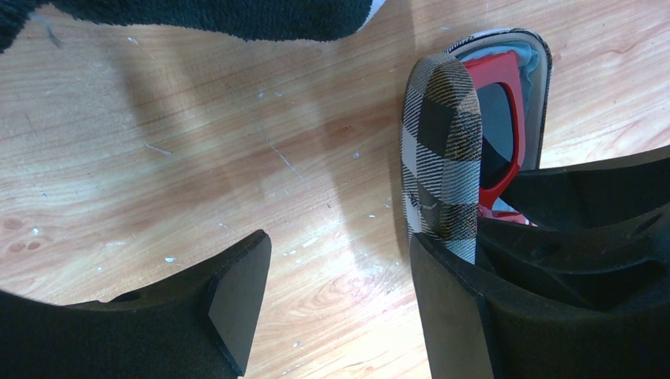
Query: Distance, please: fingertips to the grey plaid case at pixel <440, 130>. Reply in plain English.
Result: Distance from the fingertips to the grey plaid case at pixel <440, 130>: 63mm.
